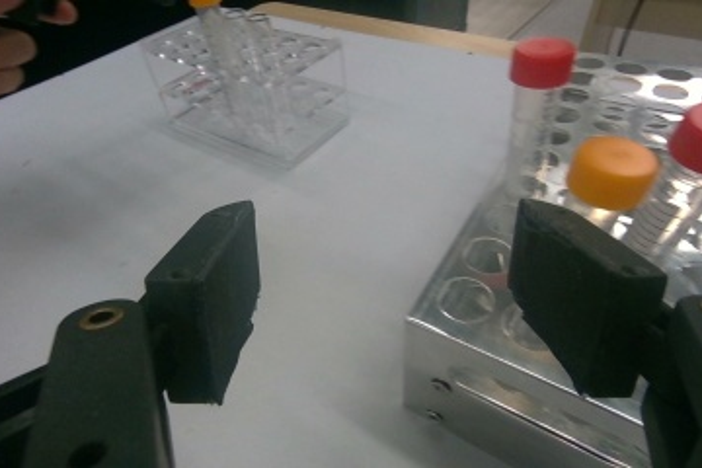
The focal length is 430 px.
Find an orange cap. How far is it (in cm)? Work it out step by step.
Position in the image: (615, 166)
Opposite edges: (575, 155), (646, 190)
Size in pixels = √((646 - 575)² + (190 - 155)²) = 79 px
Actual size ≈ 2.0 cm
Distance from the camera = focal length × actual size / size in pixels = 430 × 2.0 / 79 = 10.9 cm
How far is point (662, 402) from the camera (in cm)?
6.8
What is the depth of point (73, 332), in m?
0.06
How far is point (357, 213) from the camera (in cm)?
29.4
